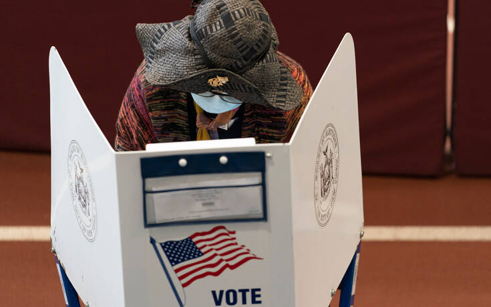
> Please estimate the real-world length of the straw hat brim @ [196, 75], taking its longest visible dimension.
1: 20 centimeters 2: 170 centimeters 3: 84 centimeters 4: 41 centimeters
4
